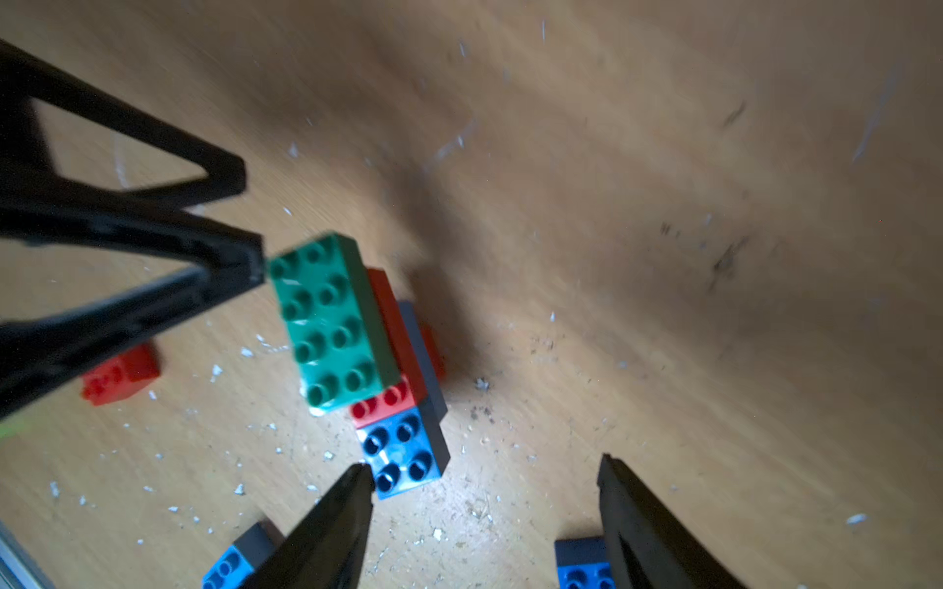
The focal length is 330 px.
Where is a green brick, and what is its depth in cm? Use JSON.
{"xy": [332, 321], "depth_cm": 12.9}
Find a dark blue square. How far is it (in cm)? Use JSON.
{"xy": [402, 452], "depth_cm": 14.6}
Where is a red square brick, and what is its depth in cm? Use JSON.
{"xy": [120, 375], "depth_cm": 21.7}
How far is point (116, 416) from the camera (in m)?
0.24
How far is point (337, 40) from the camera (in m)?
0.22
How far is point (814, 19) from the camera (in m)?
0.18
